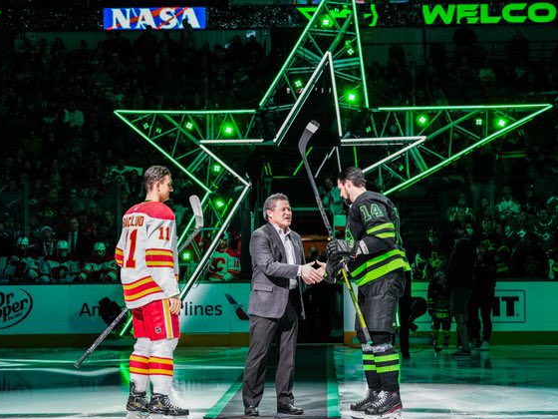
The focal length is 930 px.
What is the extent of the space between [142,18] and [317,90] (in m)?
15.7

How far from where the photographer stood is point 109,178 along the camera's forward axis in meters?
20.8

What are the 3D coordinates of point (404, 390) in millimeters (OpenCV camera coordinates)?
(1433, 2073, 10697)

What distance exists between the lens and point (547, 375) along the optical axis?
12139mm

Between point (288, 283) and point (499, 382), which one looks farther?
point (499, 382)

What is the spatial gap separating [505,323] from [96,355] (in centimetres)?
749

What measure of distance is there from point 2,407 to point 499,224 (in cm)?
1157

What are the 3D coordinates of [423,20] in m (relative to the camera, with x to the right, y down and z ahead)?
(4.21, -5.49, 27.14)

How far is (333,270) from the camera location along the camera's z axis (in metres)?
8.33

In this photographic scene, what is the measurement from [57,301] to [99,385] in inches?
263

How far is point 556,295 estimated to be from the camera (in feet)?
57.0

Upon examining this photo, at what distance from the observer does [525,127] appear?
23.0m

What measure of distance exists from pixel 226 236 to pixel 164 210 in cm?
991

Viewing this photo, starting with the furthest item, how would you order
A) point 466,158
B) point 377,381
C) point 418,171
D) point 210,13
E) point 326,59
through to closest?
point 210,13 → point 466,158 → point 418,171 → point 326,59 → point 377,381

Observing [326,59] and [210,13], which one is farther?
[210,13]

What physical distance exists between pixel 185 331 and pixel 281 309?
914 centimetres

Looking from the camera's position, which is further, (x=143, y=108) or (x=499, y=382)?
(x=143, y=108)

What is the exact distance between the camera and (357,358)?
14517 millimetres

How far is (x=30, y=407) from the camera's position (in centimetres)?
935

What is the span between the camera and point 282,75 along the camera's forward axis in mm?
15322

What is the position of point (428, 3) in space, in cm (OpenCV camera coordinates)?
(469, -644, 2922)

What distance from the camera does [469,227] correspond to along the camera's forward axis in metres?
17.6

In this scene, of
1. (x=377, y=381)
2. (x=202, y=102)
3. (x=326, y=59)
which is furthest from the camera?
(x=202, y=102)
